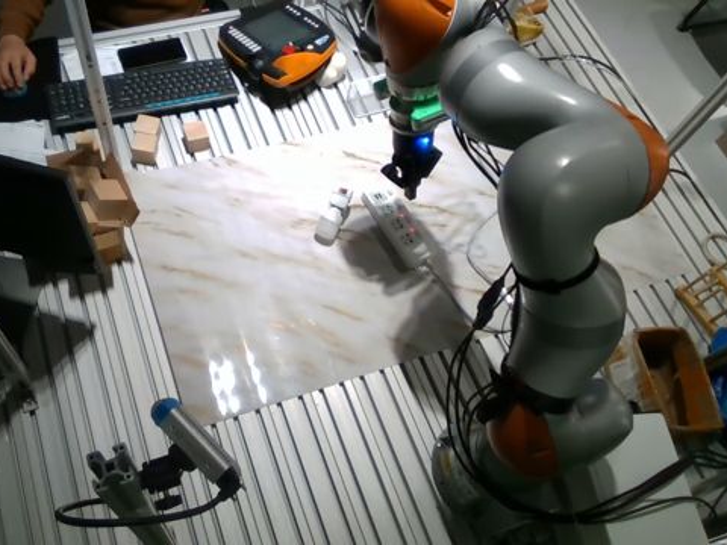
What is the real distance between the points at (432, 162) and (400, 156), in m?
0.085
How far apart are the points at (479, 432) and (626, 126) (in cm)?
46.8
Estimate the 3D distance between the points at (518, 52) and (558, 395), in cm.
46.0
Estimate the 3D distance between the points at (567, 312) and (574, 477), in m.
0.261
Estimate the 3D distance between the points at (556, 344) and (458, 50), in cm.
41.7
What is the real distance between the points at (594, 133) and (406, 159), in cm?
47.6
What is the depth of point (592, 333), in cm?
88.0
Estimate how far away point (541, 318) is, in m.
0.900
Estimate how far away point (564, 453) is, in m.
0.946
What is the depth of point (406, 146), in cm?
122.0
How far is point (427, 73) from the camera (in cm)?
109.6
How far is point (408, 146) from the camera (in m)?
1.219
